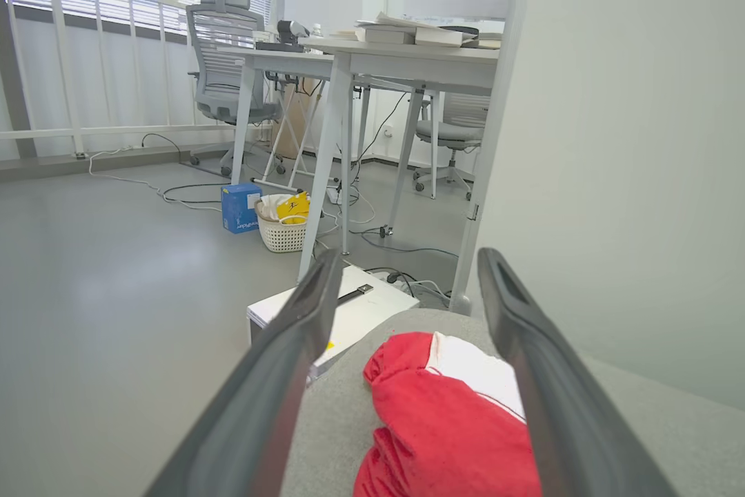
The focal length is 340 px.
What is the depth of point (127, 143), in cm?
240.1
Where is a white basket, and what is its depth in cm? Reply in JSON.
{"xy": [280, 230], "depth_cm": 136.4}
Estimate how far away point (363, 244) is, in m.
1.593
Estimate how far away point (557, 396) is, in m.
0.061
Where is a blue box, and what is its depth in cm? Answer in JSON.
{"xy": [239, 208], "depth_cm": 150.5}
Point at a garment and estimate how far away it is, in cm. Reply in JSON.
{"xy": [446, 422], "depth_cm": 23.4}
